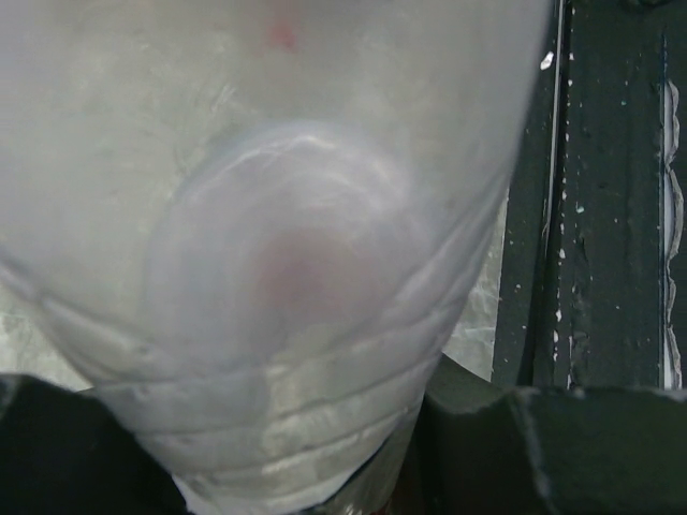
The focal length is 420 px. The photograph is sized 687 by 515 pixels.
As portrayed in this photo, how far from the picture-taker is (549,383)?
0.244m

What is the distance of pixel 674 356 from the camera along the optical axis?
240mm

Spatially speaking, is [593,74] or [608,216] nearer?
[608,216]

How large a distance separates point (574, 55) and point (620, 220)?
12.1 cm

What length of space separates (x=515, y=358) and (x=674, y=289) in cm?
10.3

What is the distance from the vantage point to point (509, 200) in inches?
10.69

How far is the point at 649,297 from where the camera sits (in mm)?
249

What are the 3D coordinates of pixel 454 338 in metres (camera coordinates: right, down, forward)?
(0.067, 0.047, 0.251)

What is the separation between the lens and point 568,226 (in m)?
0.262

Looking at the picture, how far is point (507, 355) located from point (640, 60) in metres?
0.223

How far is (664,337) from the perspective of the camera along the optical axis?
24.3cm

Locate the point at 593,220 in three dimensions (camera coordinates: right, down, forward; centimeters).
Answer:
(15.8, -2.5, 26.2)

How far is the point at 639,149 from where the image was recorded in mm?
270

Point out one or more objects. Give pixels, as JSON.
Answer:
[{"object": "clear bottle", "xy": [290, 268]}]

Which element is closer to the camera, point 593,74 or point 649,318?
point 649,318

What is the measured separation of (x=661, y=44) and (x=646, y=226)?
13.4 cm

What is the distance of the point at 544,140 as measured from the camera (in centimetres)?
28.0
